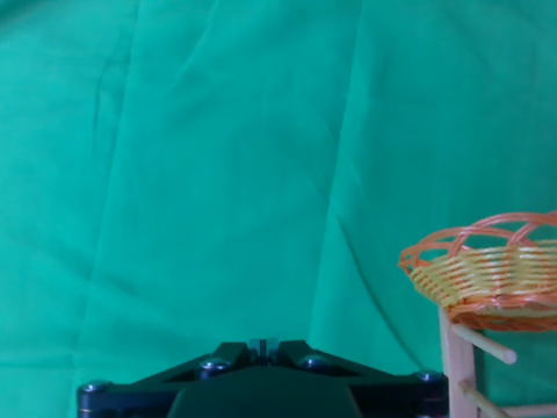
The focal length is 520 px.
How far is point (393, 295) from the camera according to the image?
42.4 cm

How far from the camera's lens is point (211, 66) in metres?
0.42

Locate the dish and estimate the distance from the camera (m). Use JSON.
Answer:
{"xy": [530, 273], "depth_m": 0.283}

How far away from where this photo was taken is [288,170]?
423 millimetres

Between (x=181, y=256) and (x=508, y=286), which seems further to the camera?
(x=181, y=256)

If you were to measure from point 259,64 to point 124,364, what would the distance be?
26.3 cm

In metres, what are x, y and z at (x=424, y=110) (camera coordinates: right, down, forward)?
(0.118, -0.079, 0.426)

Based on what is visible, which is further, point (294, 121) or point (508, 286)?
point (294, 121)

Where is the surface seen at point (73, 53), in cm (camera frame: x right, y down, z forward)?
(-16.4, -12.4, 41.9)

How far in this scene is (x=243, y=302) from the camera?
421 mm

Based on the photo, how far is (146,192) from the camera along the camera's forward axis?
0.42m

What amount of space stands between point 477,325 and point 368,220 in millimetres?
112

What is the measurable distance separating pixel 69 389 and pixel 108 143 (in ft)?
0.65

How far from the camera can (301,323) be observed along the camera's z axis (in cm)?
42.2

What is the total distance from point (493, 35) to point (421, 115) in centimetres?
8.7

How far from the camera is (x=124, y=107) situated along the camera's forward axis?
16.56 inches

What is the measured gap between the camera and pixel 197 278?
0.42 m
